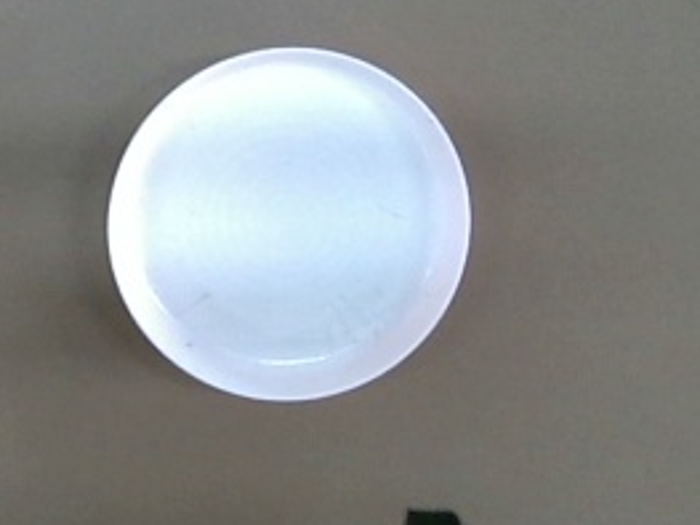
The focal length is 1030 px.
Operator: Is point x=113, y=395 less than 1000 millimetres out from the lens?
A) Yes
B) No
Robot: A)
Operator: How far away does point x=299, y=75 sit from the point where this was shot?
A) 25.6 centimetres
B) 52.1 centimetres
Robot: B)
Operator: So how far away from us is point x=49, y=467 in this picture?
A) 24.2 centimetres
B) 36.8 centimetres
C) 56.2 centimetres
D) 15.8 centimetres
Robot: C)
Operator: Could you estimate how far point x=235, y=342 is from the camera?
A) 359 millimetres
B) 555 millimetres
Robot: B)
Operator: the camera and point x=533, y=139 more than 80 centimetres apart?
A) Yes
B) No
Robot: B)
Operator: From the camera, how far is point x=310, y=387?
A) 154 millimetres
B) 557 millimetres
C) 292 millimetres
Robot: B)
